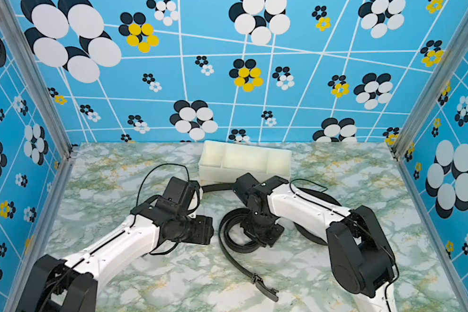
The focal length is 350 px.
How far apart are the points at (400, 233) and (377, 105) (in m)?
0.41
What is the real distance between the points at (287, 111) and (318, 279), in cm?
54.4
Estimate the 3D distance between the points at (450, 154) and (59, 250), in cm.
115.4
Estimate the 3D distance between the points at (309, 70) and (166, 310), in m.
0.79
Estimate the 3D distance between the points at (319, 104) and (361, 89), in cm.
13.3
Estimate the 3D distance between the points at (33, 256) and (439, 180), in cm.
123.1
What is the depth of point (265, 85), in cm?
108.2
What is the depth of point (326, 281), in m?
0.93
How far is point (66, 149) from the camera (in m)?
1.25
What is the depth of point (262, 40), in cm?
96.1
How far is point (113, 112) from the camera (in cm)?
116.4
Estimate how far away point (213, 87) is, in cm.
109.3
